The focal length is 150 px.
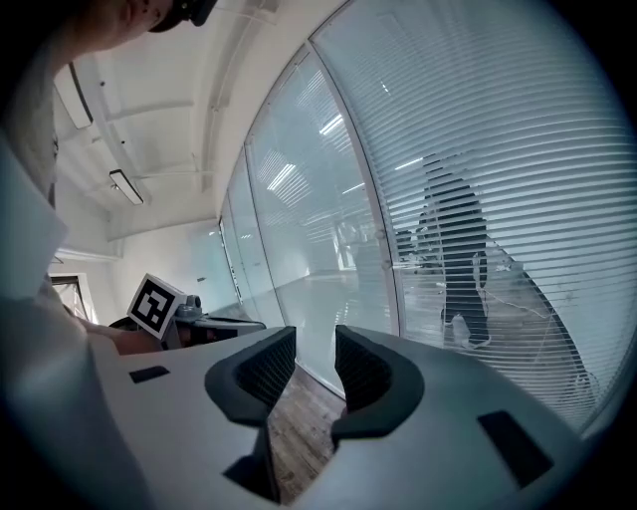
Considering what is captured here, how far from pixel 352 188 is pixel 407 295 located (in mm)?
443

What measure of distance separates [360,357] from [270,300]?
5.350ft

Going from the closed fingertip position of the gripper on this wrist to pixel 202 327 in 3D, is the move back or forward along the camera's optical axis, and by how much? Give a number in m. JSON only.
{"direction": "forward", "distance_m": 0.060}

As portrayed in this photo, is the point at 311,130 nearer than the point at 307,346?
Yes

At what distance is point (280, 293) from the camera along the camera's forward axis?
1298 mm

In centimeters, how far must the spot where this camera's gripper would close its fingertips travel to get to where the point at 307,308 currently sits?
95.2

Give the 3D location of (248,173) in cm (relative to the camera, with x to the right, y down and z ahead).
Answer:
(-67.7, -77.1, 130.4)

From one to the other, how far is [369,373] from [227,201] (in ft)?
9.173

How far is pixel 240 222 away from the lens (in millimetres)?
1789

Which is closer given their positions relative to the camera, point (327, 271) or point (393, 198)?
point (393, 198)

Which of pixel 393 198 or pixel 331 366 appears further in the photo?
pixel 331 366

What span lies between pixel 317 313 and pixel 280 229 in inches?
24.33

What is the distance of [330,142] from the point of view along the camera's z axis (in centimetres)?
55.2

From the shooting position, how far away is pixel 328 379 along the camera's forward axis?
1.028m

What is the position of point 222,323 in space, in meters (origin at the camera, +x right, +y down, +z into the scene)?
(-0.140, 0.105, 0.189)

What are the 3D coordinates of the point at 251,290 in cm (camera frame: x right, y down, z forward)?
(-98.2, 56.7, 209.9)

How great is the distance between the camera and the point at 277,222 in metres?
1.045

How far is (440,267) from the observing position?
38.9 centimetres

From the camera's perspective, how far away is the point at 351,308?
68.1cm

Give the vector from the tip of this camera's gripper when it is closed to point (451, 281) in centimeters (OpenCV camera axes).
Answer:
(41.7, 3.6, 26.0)

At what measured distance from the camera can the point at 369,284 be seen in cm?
57.8

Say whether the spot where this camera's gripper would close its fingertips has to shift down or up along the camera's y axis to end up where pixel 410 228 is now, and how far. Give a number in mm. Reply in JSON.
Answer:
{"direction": "up", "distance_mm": 131}

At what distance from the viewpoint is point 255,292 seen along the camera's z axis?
76.49 inches

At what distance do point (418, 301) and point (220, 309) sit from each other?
418.1 centimetres

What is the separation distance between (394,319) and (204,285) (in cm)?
410.9

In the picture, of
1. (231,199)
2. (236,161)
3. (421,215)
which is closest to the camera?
(421,215)

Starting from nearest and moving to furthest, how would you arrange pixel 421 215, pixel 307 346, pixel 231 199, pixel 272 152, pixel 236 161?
pixel 421 215 → pixel 272 152 → pixel 307 346 → pixel 236 161 → pixel 231 199
